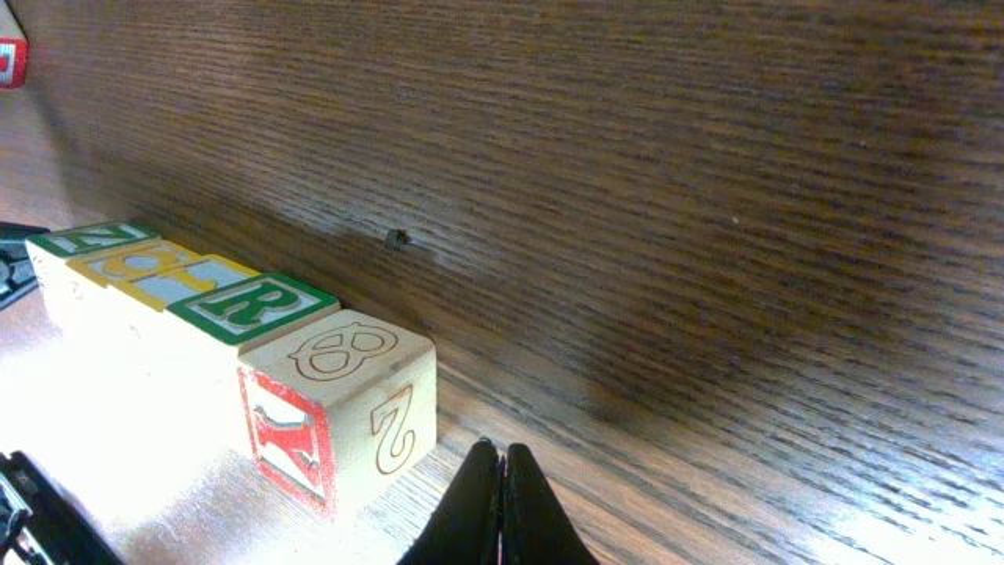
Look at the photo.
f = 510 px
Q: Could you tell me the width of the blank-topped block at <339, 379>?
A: 0.042 metres
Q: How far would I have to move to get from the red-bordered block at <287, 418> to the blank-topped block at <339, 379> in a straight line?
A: 0.013 metres
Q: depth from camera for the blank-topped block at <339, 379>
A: 0.099 metres
